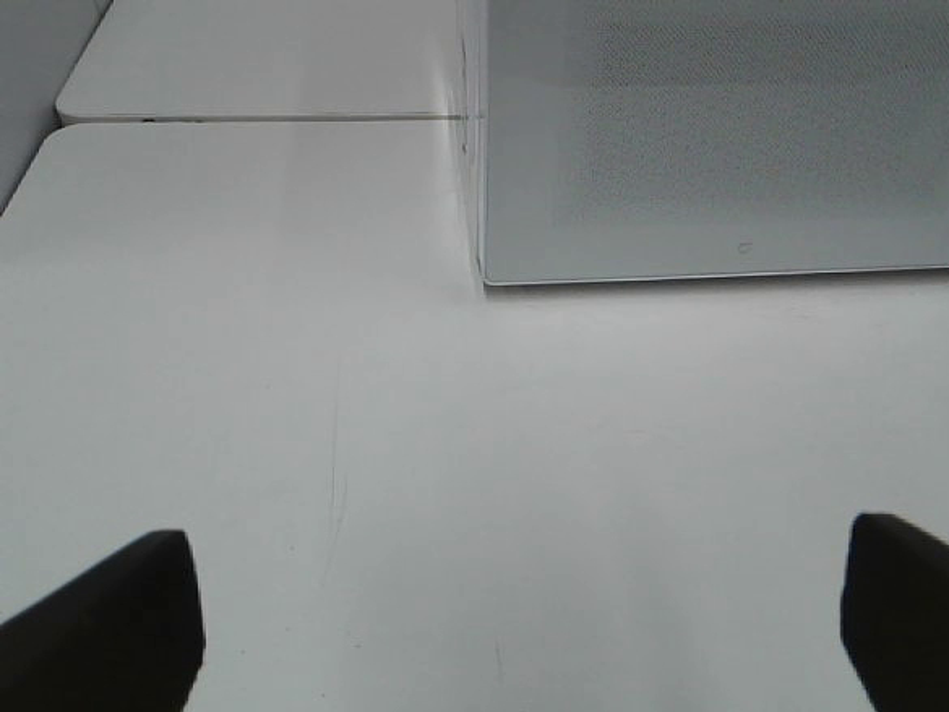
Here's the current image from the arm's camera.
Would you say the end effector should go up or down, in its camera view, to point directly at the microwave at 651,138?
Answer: In the camera picture, the vertical way to aim at the microwave at 651,138 is up.
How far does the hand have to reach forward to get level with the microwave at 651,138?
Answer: Along where the gripper points, the separation between its tips and the microwave at 651,138 is 15.4 in.
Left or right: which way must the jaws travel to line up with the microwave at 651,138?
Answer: For alignment with the microwave at 651,138, the direction of travel is right.
